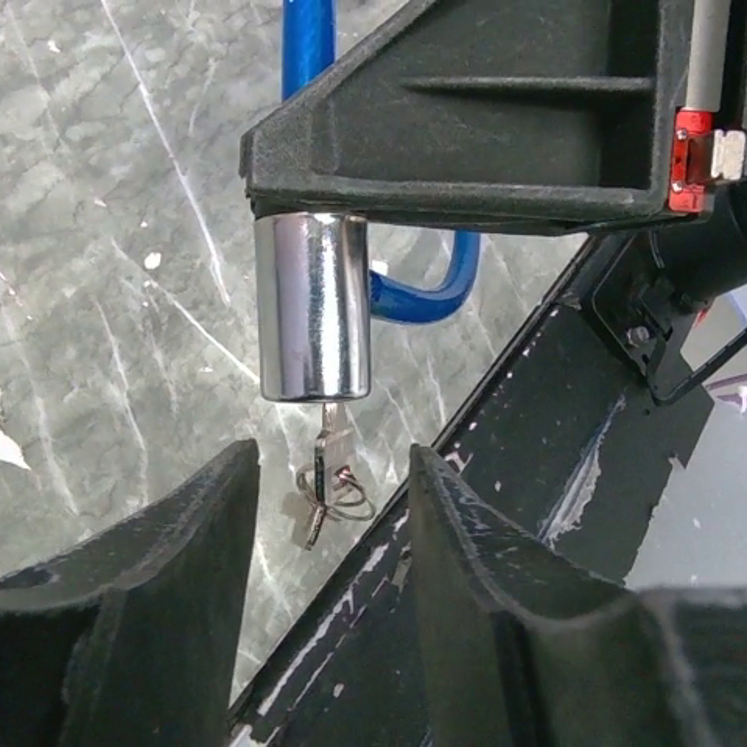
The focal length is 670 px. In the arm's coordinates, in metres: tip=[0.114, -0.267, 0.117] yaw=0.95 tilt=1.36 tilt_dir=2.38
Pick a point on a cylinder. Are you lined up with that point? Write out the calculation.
Cylinder: pixel (315, 310)
Where the gripper would land, going straight down: (181, 535)
Offset right in the image ~ -0.016 m, ignoring height (the point only appears right of the landing spot because of the viewpoint)
Offset up in the image ~ 0.024 m
Image right, in the arm's axes = (cos(yaw), sin(yaw)) = (cos(0.95), sin(0.95)) = (0.582, 0.813)
Image up, in the arm's axes = (-sin(yaw), cos(yaw)) = (-0.813, 0.582)
Move = offset right * image right + offset up * image up = -0.016 * (0.582, 0.813) + 0.024 * (-0.813, 0.582) = (-0.029, 0.001) m
Goal = tip + move = (0.114, -0.267) + (-0.029, 0.001) = (0.085, -0.266) m
Distance to move = sqrt((-0.029)**2 + 0.001**2) = 0.029 m
Lined up (within 0.02 m)? 0.029 >= 0.02, so no
